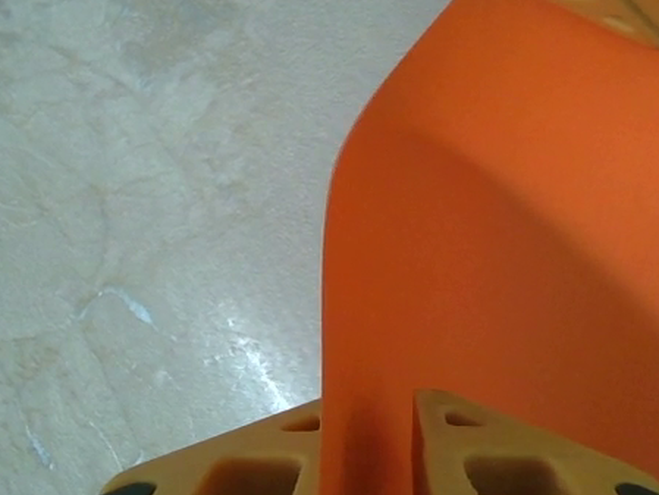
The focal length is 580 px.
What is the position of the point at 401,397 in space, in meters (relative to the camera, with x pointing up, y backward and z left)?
(-0.032, -0.125, -0.016)

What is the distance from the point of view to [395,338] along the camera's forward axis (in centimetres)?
12.9

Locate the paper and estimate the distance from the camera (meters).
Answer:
(546, 244), 0.118 meters

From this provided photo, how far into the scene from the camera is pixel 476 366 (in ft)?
0.395

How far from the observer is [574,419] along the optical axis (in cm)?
11.0

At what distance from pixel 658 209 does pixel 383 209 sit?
2.34 inches

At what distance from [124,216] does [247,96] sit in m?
0.051

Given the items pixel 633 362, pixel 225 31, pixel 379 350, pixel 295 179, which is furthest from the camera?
pixel 225 31

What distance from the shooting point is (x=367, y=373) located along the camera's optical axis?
128 millimetres

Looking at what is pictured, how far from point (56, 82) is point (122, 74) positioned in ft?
0.096

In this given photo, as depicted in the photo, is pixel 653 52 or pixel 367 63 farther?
pixel 367 63

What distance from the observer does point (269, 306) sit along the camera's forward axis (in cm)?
14.6

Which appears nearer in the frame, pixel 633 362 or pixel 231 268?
pixel 633 362

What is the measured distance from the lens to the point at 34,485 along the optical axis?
0.166m

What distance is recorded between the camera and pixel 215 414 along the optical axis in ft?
0.481

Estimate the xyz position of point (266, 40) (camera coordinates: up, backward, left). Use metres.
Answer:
(0.059, -0.164, 0.018)

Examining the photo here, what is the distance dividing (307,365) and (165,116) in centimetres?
8.7

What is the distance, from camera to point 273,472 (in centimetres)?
7.5
